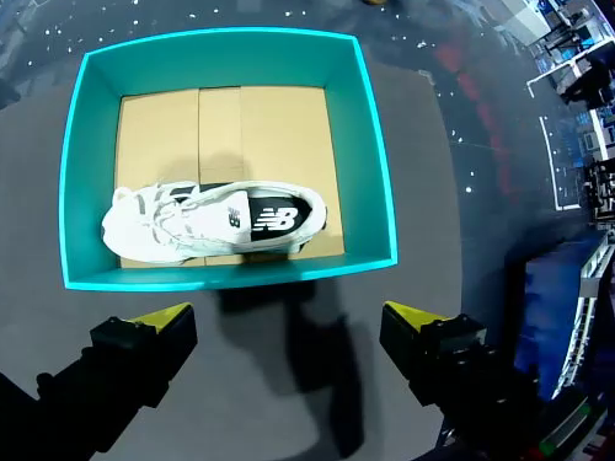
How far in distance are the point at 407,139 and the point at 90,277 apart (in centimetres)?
55.3

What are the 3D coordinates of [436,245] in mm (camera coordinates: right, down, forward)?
(249, 31, 462)

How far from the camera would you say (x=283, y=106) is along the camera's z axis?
38.6cm

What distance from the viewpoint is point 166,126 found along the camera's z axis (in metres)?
0.34

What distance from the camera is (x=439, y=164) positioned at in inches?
18.69

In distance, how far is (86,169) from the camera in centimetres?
23.4

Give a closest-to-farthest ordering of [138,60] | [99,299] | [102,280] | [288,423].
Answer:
1. [102,280]
2. [138,60]
3. [99,299]
4. [288,423]

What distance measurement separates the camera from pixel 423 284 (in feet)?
1.48

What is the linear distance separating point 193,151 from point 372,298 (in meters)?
0.37

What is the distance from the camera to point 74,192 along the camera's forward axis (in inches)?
8.21

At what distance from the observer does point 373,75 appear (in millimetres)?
446

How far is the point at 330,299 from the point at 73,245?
0.37 m

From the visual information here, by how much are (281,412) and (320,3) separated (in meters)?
1.17

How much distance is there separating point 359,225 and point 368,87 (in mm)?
180

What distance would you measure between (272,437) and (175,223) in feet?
1.38

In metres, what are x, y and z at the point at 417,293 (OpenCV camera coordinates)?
(0.206, 0.118, 0.448)

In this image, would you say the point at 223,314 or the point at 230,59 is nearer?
the point at 230,59

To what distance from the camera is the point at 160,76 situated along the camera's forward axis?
0.29m

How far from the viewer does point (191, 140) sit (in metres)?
0.35

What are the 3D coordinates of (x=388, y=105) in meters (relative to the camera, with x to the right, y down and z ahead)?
(0.161, -0.240, 0.449)

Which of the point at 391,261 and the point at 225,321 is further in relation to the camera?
the point at 225,321

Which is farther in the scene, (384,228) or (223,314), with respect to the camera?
(223,314)

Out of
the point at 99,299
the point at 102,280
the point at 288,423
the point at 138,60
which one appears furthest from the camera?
the point at 288,423
